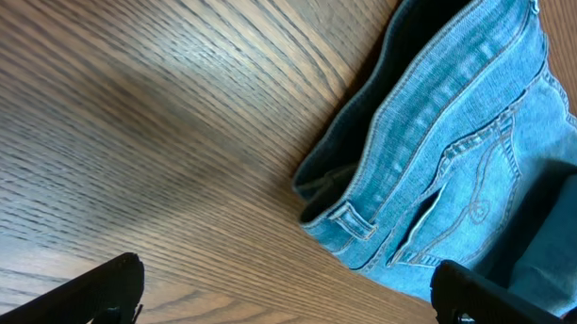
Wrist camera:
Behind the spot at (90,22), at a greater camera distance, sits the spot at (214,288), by 76 millimeters.
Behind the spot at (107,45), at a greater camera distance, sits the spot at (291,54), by 34 millimeters.
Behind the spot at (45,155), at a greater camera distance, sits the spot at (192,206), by 38 millimeters.
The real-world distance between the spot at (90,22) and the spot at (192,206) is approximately 96 millimeters.
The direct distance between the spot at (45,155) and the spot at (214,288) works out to 120 millimeters.
